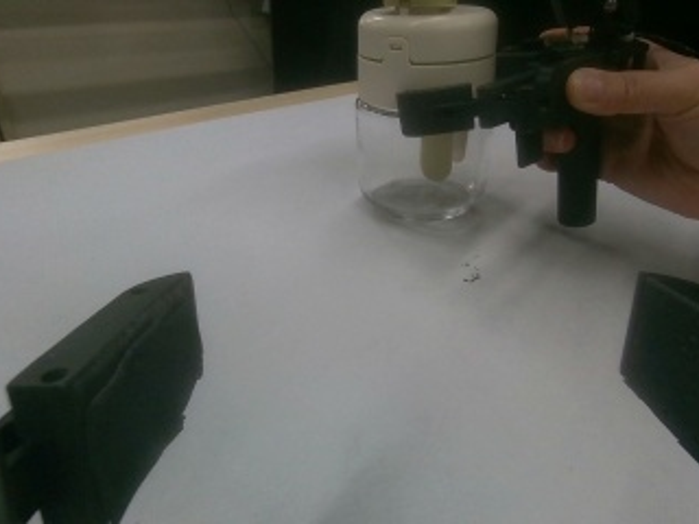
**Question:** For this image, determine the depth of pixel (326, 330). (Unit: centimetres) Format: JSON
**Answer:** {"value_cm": 22}

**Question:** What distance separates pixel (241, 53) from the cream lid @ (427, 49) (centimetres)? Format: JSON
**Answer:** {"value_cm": 162}

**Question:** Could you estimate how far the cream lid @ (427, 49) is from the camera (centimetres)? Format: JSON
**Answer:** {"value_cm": 24}

